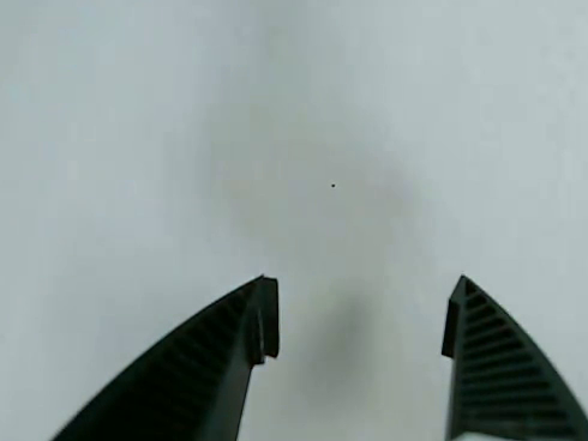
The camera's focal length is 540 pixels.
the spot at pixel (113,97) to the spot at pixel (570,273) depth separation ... 8.5 cm
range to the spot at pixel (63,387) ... 23.9 cm
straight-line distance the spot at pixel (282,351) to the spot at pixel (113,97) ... 13.2 cm
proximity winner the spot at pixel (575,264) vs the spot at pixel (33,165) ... the spot at pixel (575,264)
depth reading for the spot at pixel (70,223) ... 24.4 cm
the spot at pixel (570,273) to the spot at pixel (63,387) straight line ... 20.6 cm
